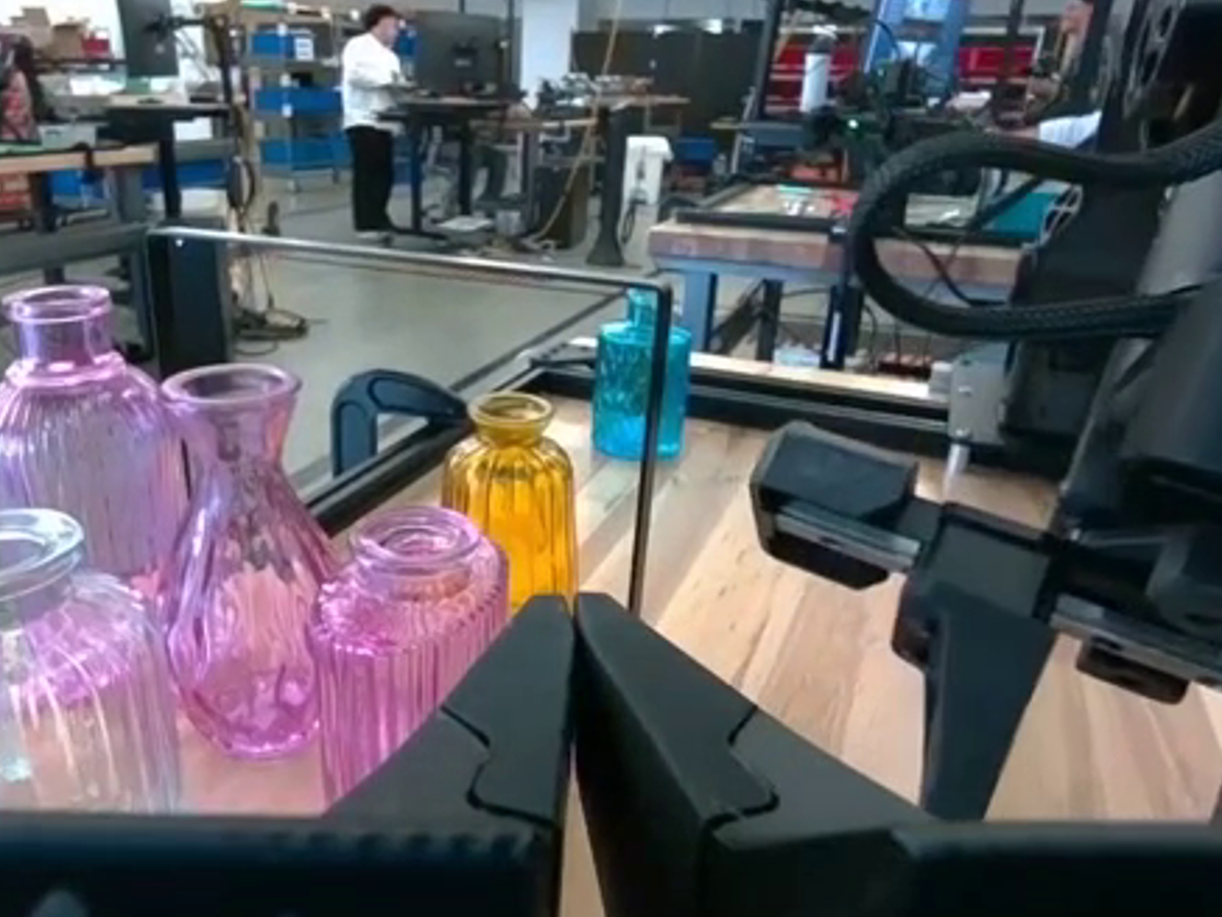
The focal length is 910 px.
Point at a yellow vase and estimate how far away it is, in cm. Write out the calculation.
Pixel: (510, 485)
Endpoints: (443, 502), (574, 498)
Size in the image = √((574 - 443)² + (502 - 498)²) = 131 px
Real size ≈ 5.5 cm
Distance = focal length · real size / size in the image = 910 · 5.5 / 131 = 38.2 cm
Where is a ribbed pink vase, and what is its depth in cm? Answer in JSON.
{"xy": [412, 610], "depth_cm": 22.0}
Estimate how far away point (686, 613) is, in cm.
43.9
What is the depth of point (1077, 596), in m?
0.19
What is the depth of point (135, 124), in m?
3.63
